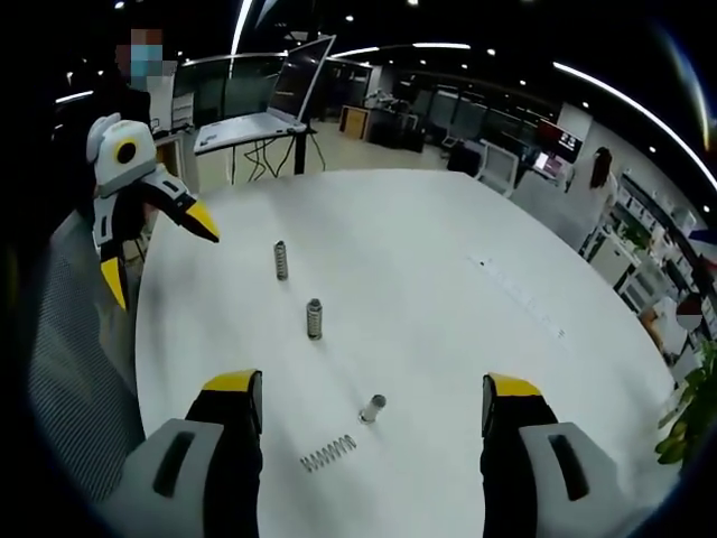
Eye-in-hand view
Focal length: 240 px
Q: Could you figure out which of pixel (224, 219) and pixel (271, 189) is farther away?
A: Pixel (271, 189).
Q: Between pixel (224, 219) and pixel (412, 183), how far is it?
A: 22.1 inches.
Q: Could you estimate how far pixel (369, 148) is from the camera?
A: 160.2 inches.
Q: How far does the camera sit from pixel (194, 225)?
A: 7.4 inches.
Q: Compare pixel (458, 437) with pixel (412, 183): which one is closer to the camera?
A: Pixel (458, 437).
